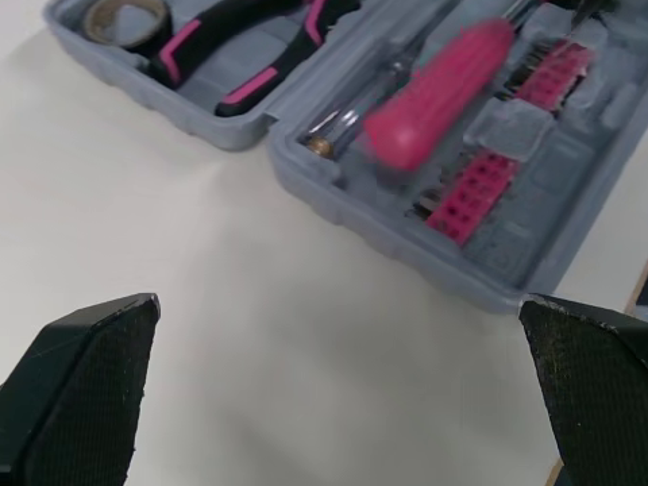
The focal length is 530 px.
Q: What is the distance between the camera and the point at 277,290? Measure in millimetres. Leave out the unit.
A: 197
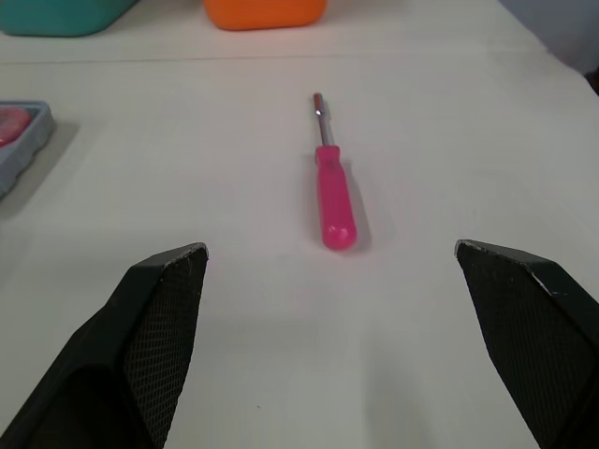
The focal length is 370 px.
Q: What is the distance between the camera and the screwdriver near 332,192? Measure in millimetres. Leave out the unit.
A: 221
